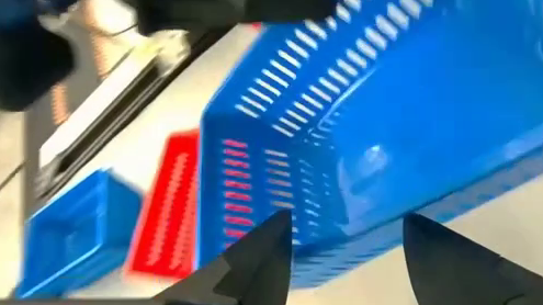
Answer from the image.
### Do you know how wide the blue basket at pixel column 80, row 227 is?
Roughly 17.0 cm

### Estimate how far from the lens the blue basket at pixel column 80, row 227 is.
Roughly 49.1 cm

